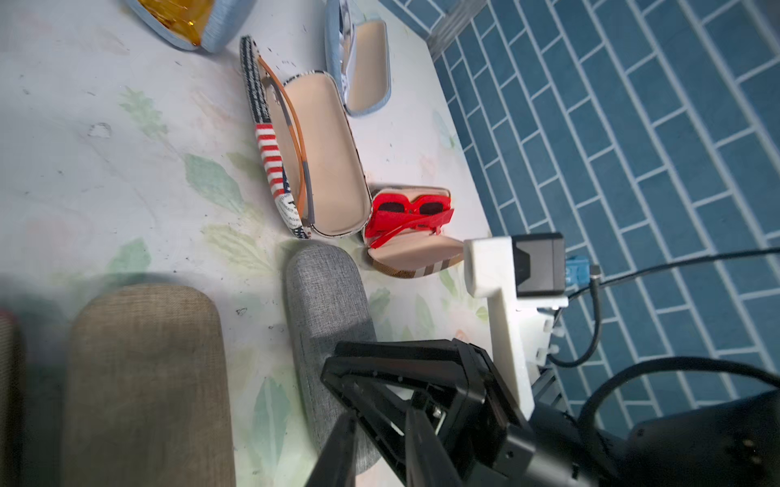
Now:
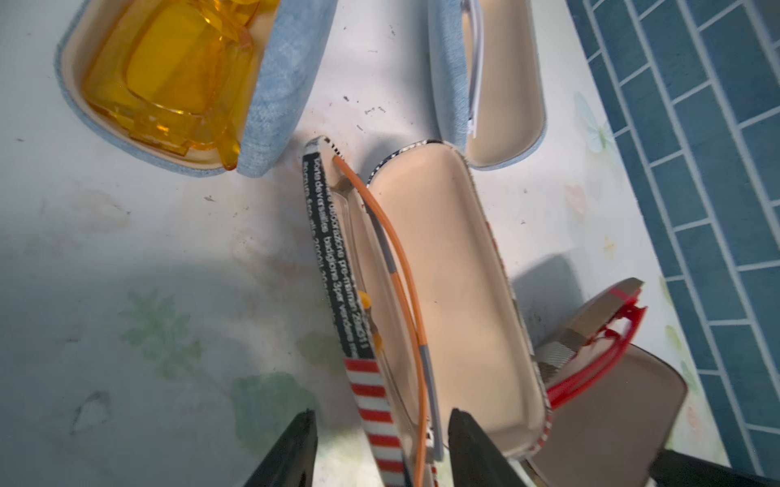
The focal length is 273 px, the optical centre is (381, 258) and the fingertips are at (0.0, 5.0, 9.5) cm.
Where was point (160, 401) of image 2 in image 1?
[141, 144]
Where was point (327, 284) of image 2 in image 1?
[251, 101]
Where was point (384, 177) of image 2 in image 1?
[291, 90]
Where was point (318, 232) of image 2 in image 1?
[248, 82]
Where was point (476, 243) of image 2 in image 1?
[342, 131]
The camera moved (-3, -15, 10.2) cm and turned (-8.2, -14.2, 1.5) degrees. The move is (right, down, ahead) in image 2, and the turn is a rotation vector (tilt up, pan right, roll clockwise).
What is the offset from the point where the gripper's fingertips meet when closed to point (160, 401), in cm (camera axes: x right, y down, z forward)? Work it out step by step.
Match in image 1: (141, 144)
Lens distortion: small
With the camera's turn undone = (141, 144) rotated by (8.2, 14.2, -1.5) degrees = (228, 124)
Parallax in y = 124 − 401 = -277 px
Pixels from centre = 124 − 258 = -134 px
Depth = (focal length × move down − pixels from centre × move ahead) ÷ parallax = (273 × (-15) − (-134) × 10.2) ÷ (-277) = (-4095 − (-1366.8)) ÷ (-277) = -2728.2 ÷ (-277) = 9.8 cm
Right of the camera ≈ -8.0 cm
Down from the camera ≈ 4.8 cm
Offset = (right, down, depth) − fingertips = (-8.0, 4.8, 9.8) − (0.0, 5.0, 9.5) = (-8.0, -0.2, 0.3) cm
Between the fingers? no
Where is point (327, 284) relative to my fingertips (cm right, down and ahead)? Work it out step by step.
Match in image 1: (251, 101)
Lens distortion: small, but non-square pixels can throw off triangulation
Depth ≈ 10.4 cm
Right of the camera = (x − centre x) × depth ÷ focal length = (327 − 381) × 10.4 ÷ 273 = -2.1 cm
Down from the camera = (y − centre y) × depth ÷ focal length = (284 − 258) × 10.4 ÷ 273 = 1.0 cm
Offset = (right, down, depth) − fingertips = (-2.1, 1.0, 10.4) − (0.0, 5.0, 9.5) = (-2.1, -4.0, 0.9) cm
Between the fingers? no
